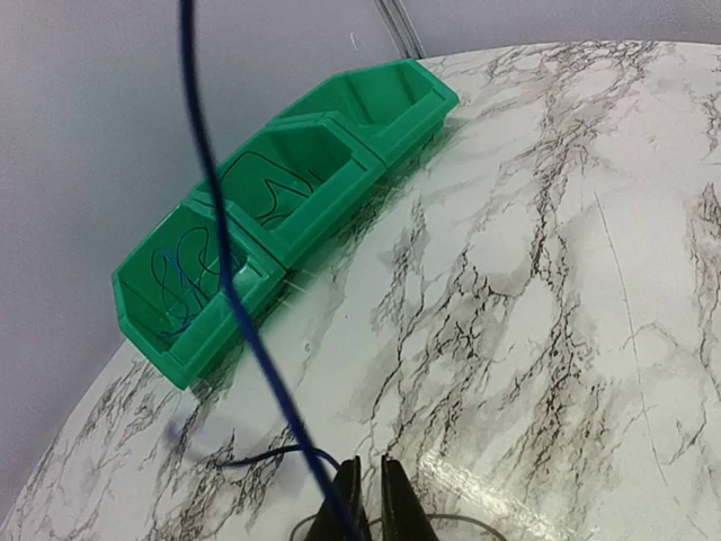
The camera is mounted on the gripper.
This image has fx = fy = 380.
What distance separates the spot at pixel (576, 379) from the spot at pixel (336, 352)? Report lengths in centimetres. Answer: 14 centimetres
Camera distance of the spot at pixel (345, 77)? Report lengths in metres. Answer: 0.42 metres
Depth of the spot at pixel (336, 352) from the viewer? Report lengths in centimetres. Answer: 24 centimetres
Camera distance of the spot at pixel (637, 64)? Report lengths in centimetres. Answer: 30 centimetres
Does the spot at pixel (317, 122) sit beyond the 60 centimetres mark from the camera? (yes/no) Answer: no
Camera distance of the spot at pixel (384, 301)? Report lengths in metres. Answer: 0.25 metres
